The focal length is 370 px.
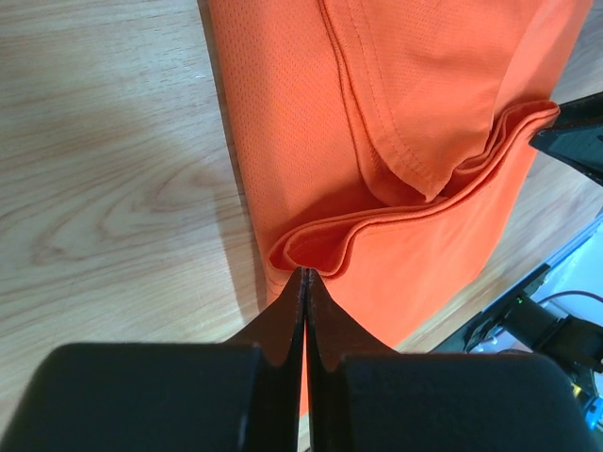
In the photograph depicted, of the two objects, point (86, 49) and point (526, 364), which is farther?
point (86, 49)

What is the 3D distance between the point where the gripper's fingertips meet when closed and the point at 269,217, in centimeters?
3.1

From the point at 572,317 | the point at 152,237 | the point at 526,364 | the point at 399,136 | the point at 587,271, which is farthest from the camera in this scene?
the point at 587,271

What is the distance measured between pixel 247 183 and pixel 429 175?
0.093 meters

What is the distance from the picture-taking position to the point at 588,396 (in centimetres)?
48.0

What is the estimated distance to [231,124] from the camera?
131 millimetres

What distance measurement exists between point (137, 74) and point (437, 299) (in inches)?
12.13

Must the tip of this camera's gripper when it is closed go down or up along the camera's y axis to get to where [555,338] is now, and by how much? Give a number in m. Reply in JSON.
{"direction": "down", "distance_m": 0.133}

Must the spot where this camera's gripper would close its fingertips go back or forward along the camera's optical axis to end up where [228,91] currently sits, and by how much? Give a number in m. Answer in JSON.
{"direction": "back", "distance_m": 0.028}

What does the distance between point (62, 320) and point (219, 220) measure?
68 millimetres

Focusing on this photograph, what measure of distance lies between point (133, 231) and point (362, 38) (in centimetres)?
11.0

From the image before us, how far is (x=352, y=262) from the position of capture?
0.192 metres

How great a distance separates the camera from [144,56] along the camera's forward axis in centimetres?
10.3

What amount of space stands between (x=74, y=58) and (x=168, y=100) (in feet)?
0.086

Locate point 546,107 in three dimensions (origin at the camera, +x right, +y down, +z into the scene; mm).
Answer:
(151, -77, 230)

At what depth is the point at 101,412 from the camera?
29 millimetres

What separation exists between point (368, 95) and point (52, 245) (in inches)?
5.07

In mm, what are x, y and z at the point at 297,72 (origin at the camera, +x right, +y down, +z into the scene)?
(-4, -55, 129)

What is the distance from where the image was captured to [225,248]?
6.44 inches

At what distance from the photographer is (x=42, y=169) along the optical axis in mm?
104

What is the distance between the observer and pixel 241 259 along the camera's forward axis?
0.569ft

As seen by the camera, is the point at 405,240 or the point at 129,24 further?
the point at 405,240

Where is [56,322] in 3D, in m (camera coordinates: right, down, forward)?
(-0.093, 0.035, 0.134)

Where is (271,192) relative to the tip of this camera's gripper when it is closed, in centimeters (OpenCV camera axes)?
(-1.4, -3.5, 0.3)

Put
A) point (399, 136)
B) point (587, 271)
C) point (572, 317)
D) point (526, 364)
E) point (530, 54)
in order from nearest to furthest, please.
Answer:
point (526, 364) < point (399, 136) < point (530, 54) < point (572, 317) < point (587, 271)

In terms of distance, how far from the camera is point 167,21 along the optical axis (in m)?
0.102

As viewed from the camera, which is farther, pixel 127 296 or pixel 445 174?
pixel 445 174
